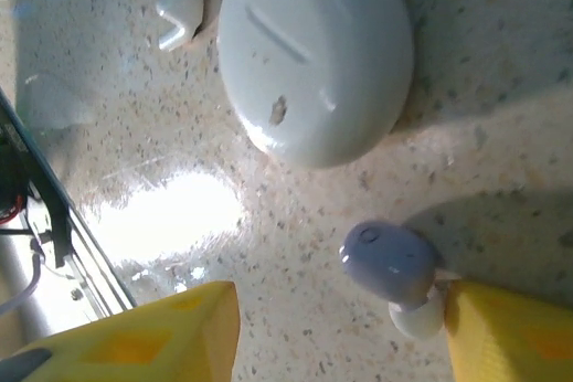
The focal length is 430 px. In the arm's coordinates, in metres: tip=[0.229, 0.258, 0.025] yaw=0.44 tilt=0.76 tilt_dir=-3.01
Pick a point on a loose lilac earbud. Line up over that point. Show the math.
Loose lilac earbud: pixel (386, 262)
Where the gripper would land: (354, 294)
Offset right in the picture ≈ 0.007 m
Offset up in the picture ≈ 0.011 m
Picture right, in the arm's axes = (cos(yaw), sin(yaw)) = (cos(0.44), sin(0.44)) = (0.905, 0.426)
Picture up, in the arm's axes = (-sin(yaw), cos(yaw)) = (-0.426, 0.905)
Move = offset right × picture right + offset up × picture up = 0.007 × (0.905, 0.426) + 0.011 × (-0.426, 0.905) = (0.002, 0.013) m
Target = tip + move = (0.229, 0.258) + (0.002, 0.013) = (0.231, 0.271) m
Length of the move = √(0.002² + 0.013²) = 0.013 m
Already lined up (within 0.02 m)? 0.013 < 0.02, so yes
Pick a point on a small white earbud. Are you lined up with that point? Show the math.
Small white earbud: pixel (180, 8)
Where the gripper would land: (354, 294)
Offset right in the picture ≈ -0.071 m
Offset up in the picture ≈ 0.065 m
Picture right, in the arm's axes = (cos(yaw), sin(yaw)) = (cos(0.44), sin(0.44)) = (0.905, 0.426)
Picture up, in the arm's axes = (-sin(yaw), cos(yaw)) = (-0.426, 0.905)
Move = offset right × picture right + offset up × picture up = -0.071 × (0.905, 0.426) + 0.065 × (-0.426, 0.905) = (-0.092, 0.029) m
Target = tip + move = (0.229, 0.258) + (-0.092, 0.029) = (0.137, 0.287) m
Length of the move = √((-0.092)² + 0.029²) = 0.096 m
Lined up (within 0.02 m)? 0.096 ≥ 0.02, so no
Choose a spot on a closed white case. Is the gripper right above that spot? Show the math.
Closed white case: pixel (314, 44)
Where the gripper would land: (354, 294)
Offset right in the picture ≈ -0.002 m
Offset up in the picture ≈ 0.055 m
Picture right, in the arm's axes = (cos(yaw), sin(yaw)) = (cos(0.44), sin(0.44)) = (0.905, 0.426)
Picture up, in the arm's axes = (-sin(yaw), cos(yaw)) = (-0.426, 0.905)
Move = offset right × picture right + offset up × picture up = -0.002 × (0.905, 0.426) + 0.055 × (-0.426, 0.905) = (-0.025, 0.049) m
Target = tip + move = (0.229, 0.258) + (-0.025, 0.049) = (0.204, 0.307) m
Length of the move = √((-0.025)² + 0.049²) = 0.055 m
Lined up (within 0.02 m)? 0.055 ≥ 0.02, so no
